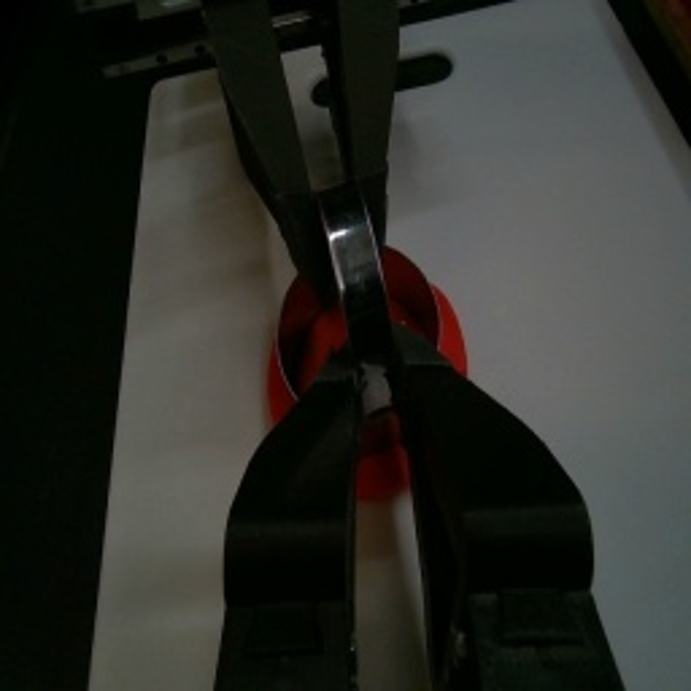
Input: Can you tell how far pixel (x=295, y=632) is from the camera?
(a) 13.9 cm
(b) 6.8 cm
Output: b
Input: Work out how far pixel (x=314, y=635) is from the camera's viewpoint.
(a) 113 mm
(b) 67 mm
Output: b
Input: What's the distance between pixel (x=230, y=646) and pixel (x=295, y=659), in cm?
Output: 1.1 cm
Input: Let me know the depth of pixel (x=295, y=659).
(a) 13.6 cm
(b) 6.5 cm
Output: b
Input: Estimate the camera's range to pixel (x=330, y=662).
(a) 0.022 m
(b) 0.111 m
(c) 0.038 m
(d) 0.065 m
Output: d
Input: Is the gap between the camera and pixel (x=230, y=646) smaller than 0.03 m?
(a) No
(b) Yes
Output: a
